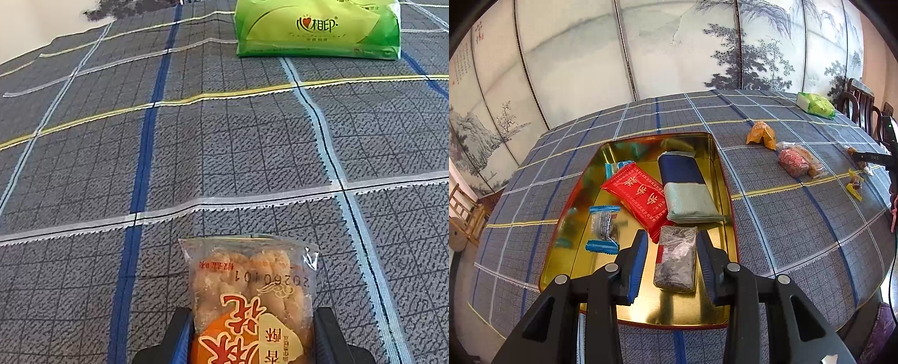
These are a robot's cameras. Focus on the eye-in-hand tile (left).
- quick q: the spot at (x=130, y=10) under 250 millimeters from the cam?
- Nope
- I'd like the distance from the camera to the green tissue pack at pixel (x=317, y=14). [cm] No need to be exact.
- 26 centimeters
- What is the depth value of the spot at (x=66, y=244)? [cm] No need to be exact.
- 17 centimeters
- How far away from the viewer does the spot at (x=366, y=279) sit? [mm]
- 133 millimeters
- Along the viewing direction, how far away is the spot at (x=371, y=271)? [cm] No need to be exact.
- 14 centimeters
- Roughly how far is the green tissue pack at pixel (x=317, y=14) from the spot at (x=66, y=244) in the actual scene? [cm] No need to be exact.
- 24 centimeters
